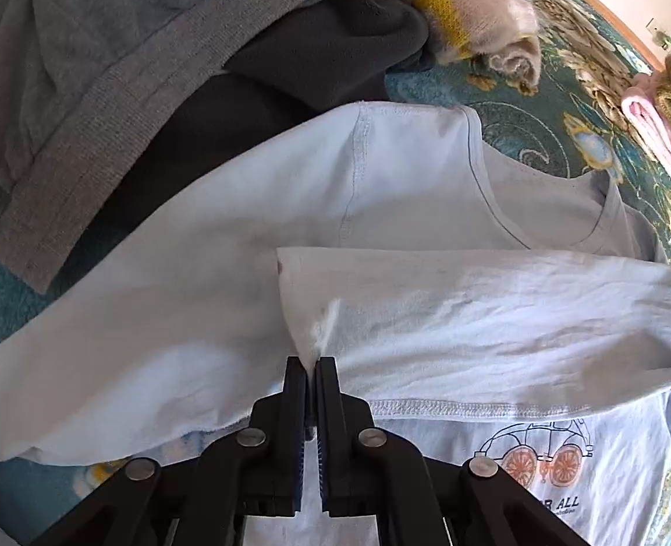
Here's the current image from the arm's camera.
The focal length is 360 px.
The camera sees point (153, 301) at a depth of 0.159 m.
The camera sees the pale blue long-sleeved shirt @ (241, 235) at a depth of 0.166 m.
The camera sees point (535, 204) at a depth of 0.228 m.
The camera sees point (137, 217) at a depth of 0.167 m.
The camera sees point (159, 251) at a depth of 0.156 m.
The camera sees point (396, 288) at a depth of 0.160 m.
